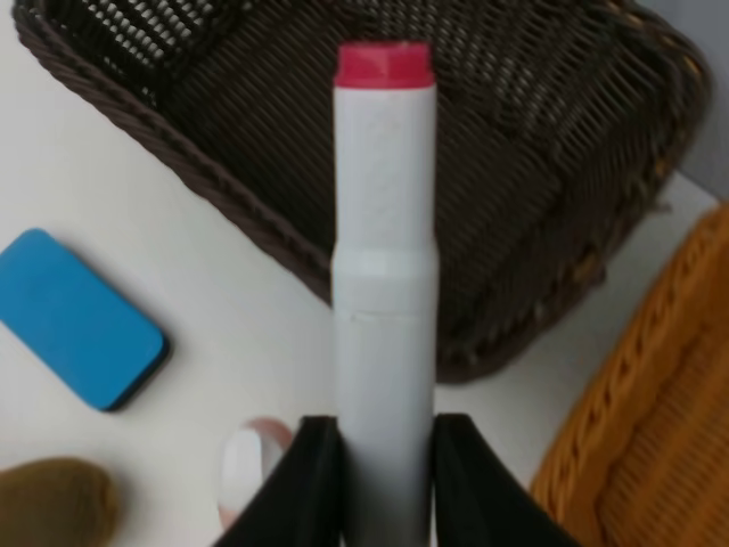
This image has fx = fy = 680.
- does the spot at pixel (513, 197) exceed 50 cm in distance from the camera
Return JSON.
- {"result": false}
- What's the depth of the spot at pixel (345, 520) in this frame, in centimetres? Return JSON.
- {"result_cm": 11.4}
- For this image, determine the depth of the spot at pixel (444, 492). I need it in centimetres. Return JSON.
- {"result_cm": 10.5}
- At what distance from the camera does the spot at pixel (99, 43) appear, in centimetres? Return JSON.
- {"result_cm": 40.7}
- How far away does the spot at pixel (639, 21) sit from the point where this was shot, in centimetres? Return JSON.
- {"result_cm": 33.7}
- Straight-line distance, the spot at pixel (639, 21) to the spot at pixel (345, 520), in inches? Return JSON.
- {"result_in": 12.1}
